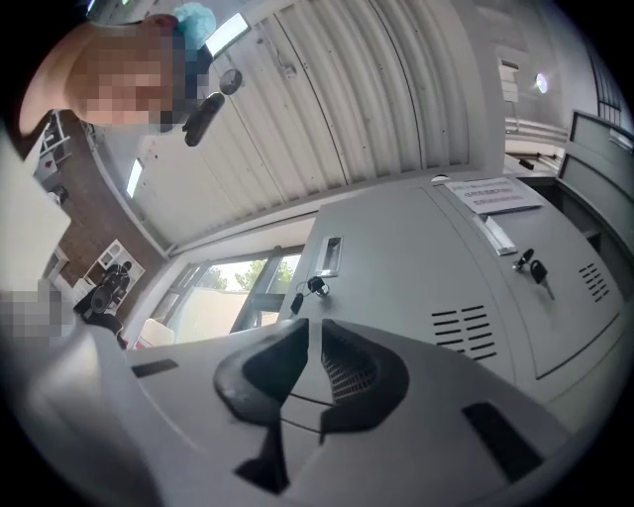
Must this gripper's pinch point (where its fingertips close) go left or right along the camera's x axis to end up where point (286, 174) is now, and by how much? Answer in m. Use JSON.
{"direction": "left", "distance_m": 0.291}

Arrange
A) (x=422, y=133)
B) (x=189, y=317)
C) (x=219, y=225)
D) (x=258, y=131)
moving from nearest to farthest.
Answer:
(x=422, y=133), (x=258, y=131), (x=189, y=317), (x=219, y=225)

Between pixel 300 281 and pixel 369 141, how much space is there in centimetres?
134.1

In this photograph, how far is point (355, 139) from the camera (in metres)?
1.070

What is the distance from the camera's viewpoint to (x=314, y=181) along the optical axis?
1.406 m

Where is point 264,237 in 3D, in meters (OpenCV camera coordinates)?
(-0.599, -0.151, 1.658)

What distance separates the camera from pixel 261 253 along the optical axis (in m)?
1.823

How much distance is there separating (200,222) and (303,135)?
213.8 centimetres

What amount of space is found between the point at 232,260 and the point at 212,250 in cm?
43.6

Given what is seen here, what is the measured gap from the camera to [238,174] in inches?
58.10

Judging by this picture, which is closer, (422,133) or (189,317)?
(422,133)

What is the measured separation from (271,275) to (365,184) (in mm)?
1247

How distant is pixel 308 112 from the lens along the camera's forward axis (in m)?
0.980

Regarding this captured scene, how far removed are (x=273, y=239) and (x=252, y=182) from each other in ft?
2.256

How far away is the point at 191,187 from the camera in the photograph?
1.683 metres

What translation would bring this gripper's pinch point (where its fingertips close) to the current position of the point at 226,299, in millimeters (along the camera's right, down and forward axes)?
(-1005, 502, 1390)

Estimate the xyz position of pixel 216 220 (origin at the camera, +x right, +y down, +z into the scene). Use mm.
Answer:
(-1516, -456, 2011)

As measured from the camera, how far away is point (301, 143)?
117.2 centimetres

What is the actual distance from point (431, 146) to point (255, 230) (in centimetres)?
196.9

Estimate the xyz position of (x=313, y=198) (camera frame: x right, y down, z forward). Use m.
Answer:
(-0.028, -0.504, 1.411)

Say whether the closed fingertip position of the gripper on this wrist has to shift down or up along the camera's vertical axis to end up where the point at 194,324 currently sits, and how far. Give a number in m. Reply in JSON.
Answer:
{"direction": "down", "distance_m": 0.842}

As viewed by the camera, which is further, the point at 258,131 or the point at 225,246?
the point at 225,246

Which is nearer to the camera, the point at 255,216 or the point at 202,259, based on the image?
the point at 255,216

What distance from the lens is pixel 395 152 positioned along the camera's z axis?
1.065m

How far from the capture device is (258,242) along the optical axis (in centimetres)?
173.6

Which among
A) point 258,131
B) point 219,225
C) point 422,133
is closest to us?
point 422,133

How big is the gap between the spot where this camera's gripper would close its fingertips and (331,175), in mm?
1453
